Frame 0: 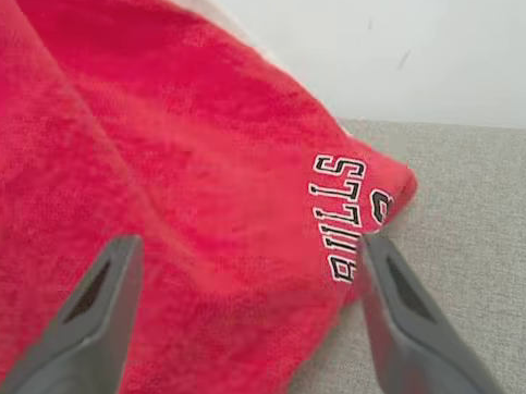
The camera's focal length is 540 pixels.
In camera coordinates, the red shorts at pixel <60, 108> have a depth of 6.2 inches.
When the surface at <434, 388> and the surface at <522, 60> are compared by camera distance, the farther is the surface at <522, 60>.
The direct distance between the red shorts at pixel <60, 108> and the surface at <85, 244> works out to 1.6 inches.
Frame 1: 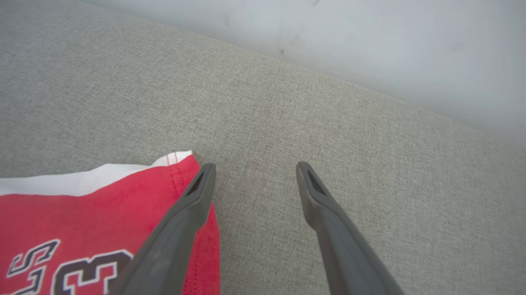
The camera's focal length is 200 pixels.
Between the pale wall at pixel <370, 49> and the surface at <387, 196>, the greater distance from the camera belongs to the pale wall at pixel <370, 49>.
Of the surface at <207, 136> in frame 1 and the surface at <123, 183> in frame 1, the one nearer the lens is the surface at <123, 183> in frame 1.
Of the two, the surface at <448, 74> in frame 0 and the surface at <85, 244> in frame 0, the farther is the surface at <448, 74> in frame 0.
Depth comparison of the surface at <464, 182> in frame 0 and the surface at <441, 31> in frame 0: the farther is the surface at <441, 31> in frame 0.
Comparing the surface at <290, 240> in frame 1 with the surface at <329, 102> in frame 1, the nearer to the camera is the surface at <290, 240> in frame 1.
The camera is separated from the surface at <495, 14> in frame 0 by 18.3 inches.
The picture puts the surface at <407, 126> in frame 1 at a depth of 7.0 inches.
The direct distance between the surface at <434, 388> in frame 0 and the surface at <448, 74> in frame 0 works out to 19.0 inches.
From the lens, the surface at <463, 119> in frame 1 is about 12.0 inches away.
